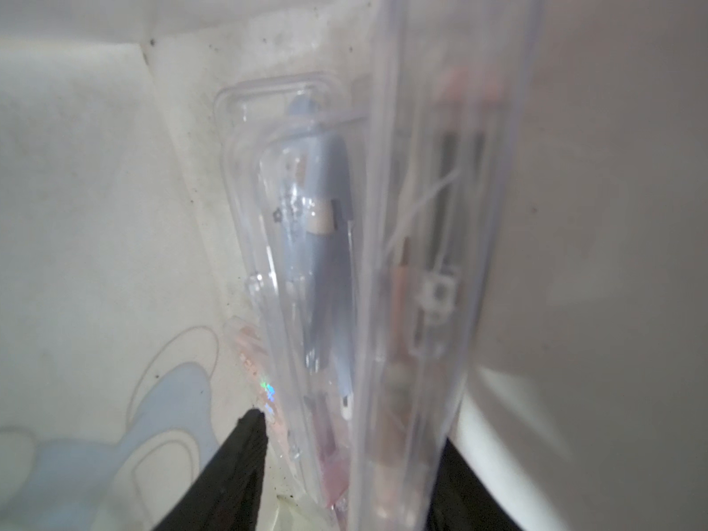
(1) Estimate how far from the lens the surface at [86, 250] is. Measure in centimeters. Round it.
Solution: The camera is 10 cm from the surface at [86, 250].
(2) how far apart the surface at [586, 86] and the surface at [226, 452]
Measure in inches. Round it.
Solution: Somewhere around 4 in.
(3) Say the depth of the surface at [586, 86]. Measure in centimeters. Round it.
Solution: I'd say 7 cm.
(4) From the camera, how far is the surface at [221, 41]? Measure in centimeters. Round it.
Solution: The depth is 9 cm.
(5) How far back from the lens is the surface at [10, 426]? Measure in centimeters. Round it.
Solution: That's 9 cm.
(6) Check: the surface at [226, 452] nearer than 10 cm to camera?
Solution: Yes.
